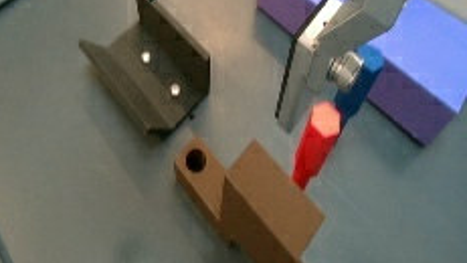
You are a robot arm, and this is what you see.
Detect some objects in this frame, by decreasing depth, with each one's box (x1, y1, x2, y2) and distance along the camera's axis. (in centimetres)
- brown block with holes: [174, 138, 226, 241], 32.1 cm
- red hexagonal peg: [291, 101, 342, 190], 22.5 cm

